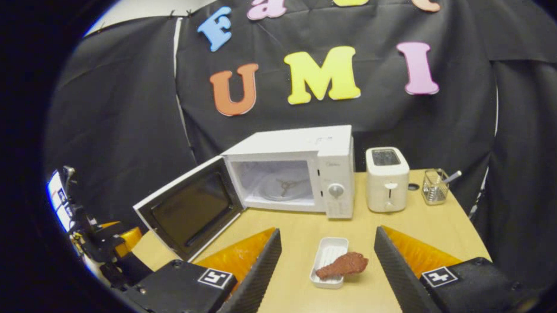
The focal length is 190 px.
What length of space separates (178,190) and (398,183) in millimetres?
609

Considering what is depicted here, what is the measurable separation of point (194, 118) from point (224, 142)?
0.268 m

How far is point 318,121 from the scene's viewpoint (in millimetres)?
874

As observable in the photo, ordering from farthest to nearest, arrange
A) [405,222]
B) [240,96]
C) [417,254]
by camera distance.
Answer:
[240,96], [405,222], [417,254]

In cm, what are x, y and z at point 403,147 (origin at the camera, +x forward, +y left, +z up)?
(73.2, -57.9, 4.9)

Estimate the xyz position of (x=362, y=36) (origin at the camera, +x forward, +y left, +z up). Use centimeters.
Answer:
(65.1, -35.3, 65.5)

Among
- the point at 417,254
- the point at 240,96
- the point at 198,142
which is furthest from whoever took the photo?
the point at 198,142

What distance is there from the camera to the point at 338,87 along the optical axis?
0.784 m

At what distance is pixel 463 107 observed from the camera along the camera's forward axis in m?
0.521

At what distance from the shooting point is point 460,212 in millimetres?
342

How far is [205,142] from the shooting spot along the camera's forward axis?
115.7cm

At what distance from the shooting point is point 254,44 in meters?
0.851

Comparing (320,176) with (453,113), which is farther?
(453,113)

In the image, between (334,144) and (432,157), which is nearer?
(334,144)

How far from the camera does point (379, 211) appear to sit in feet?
1.604

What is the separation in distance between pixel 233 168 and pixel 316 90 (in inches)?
21.83

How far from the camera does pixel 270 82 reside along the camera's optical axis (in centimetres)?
88.6

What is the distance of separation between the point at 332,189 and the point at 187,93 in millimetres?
1062

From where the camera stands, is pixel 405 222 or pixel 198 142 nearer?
pixel 405 222

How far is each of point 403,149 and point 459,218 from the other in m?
0.484

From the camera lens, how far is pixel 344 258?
307 millimetres

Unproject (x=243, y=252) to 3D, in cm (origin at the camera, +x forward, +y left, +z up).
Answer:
(10.7, 2.6, -6.9)

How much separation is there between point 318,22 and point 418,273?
106.5cm
